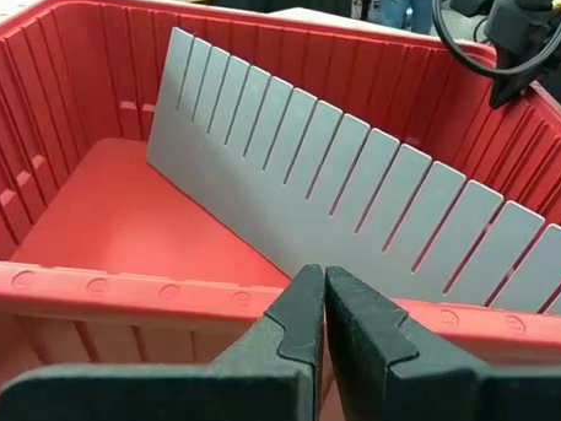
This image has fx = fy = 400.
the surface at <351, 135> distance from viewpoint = 30.3 centimetres
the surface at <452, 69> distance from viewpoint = 44.3 centimetres
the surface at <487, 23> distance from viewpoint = 34.9 centimetres
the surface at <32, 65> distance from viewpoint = 36.8 centimetres
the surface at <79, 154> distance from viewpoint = 45.5 centimetres
